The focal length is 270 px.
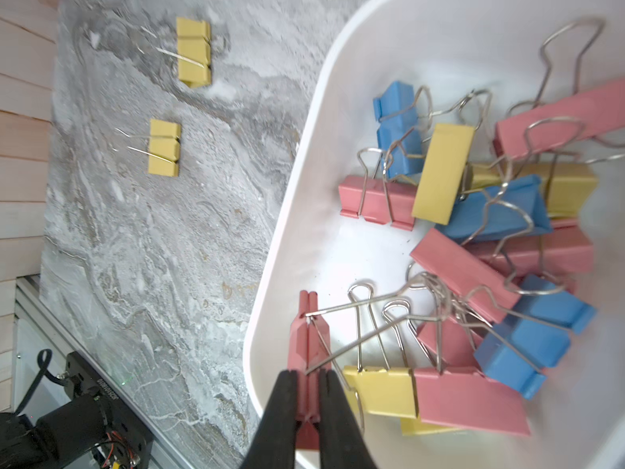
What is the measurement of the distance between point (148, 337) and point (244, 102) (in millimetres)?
278

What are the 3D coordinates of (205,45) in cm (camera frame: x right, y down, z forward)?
(-9.4, -15.5, 23.3)

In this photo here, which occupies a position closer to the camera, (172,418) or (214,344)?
(214,344)

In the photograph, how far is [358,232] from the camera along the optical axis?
19.2cm

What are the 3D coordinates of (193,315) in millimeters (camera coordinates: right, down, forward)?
(-127, 80, 284)

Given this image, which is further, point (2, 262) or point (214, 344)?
point (2, 262)

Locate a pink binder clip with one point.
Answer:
[309, 339]

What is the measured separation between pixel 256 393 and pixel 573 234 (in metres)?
0.187

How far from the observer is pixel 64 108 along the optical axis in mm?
365

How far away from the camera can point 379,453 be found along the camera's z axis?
0.540 ft

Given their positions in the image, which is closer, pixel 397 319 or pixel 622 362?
pixel 622 362

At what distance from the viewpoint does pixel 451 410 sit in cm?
14.9

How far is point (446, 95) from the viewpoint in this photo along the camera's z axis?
161 mm

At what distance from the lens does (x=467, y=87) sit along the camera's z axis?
156 mm

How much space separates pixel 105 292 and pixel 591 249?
18.55 inches

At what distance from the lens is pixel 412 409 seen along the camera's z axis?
0.539 ft

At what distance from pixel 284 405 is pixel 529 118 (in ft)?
0.507

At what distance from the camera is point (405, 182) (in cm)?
16.9
